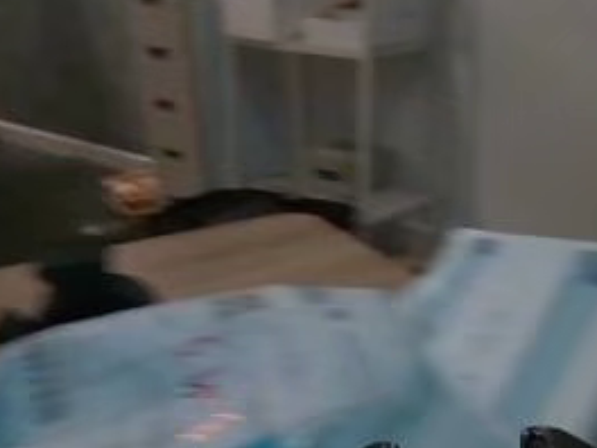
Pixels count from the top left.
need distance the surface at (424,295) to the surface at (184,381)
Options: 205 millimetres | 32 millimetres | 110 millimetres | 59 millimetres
110 millimetres
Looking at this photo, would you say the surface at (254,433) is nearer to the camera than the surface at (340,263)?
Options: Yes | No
Yes
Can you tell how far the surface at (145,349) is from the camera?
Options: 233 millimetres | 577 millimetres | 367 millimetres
367 millimetres
